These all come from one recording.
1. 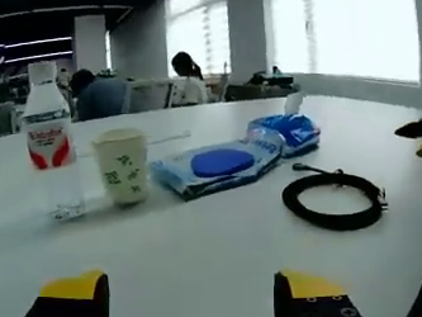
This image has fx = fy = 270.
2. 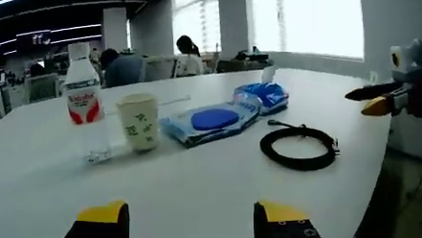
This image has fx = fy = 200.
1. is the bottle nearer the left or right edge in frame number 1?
left
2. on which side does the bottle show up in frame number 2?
left
